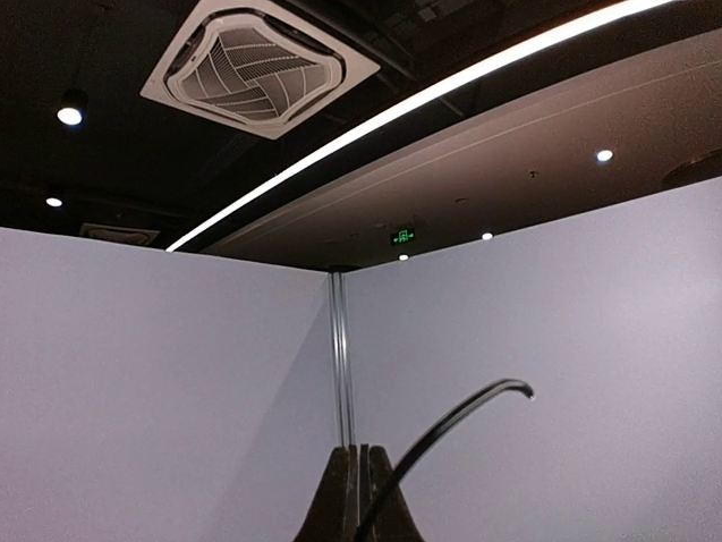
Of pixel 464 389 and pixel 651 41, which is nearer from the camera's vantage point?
pixel 464 389

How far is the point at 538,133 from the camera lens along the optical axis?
232.7cm

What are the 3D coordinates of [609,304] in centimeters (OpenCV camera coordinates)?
(42.8, 5.9, 57.2)

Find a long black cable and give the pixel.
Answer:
(451, 421)

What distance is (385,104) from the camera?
2193 mm

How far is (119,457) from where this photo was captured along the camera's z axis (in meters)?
0.54

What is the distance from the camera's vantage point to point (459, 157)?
8.776ft

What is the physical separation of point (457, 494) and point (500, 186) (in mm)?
2854

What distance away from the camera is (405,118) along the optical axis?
264.8cm

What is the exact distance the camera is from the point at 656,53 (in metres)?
1.45

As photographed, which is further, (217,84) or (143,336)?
(217,84)

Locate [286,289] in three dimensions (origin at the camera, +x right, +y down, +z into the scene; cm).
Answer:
(-17.6, 4.4, 89.6)

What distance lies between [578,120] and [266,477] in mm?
2587

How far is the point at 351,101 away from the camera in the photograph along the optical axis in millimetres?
2454

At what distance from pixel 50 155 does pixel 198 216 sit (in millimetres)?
1709

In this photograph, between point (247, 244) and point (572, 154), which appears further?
point (247, 244)

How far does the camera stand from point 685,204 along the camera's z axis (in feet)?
1.62

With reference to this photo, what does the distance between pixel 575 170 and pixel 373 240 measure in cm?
234.5
